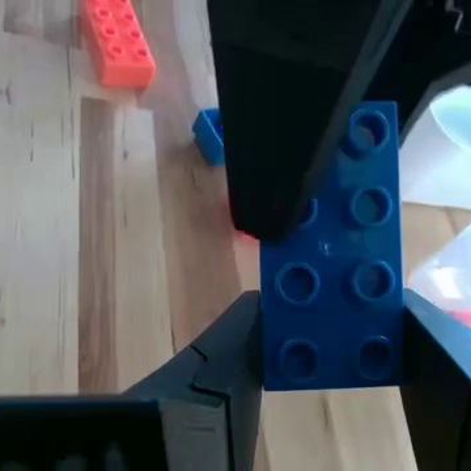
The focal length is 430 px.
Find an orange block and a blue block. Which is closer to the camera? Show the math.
Orange block: at (117, 45), depth ≈ 26.4 cm
Blue block: at (332, 288), depth ≈ 9.3 cm
Depths: 9.3 < 26.4
Answer: blue block
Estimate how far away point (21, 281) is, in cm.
19.6
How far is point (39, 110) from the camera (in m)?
0.24
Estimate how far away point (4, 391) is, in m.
0.17
